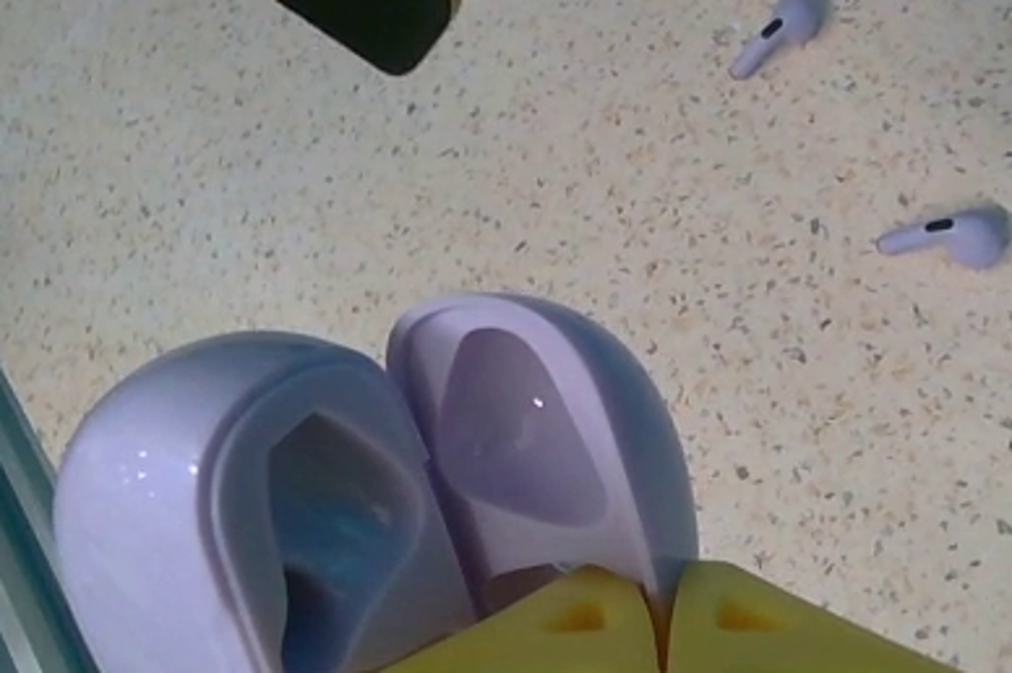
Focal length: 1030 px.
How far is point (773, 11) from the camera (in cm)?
32.6
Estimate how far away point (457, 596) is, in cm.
9.1
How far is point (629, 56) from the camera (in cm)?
34.1
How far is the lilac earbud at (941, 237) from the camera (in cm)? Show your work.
Real size ≈ 3.4 cm
Endpoints: (882, 237), (1010, 237)
Apparent size = 1010 - 882 = 128 px
Distance from the camera = focal length · real size / apparent size = 1030 · 3.4 / 128 = 27.4 cm
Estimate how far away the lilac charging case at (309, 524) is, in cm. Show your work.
Real size ≈ 5.0 cm
Endpoints: (82, 627), (646, 373)
Apparent size = √((646 - 82)² + (627 - 373)²) = 619 px
Distance from the camera = focal length · real size / apparent size = 1030 · 5.0 / 619 = 8.3 cm
